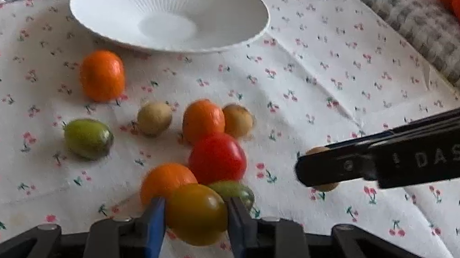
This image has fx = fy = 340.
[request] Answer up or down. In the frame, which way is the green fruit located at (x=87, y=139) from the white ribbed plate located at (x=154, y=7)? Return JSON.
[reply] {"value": "down"}
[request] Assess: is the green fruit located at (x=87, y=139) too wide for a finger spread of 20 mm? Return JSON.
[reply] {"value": true}
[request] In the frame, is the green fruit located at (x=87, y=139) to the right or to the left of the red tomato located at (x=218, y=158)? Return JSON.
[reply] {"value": "left"}
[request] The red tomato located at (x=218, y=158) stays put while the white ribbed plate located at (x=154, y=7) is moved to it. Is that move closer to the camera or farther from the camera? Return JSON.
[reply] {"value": "closer"}
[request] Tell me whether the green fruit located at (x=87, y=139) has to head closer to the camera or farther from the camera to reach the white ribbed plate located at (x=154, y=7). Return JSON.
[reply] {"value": "farther"}
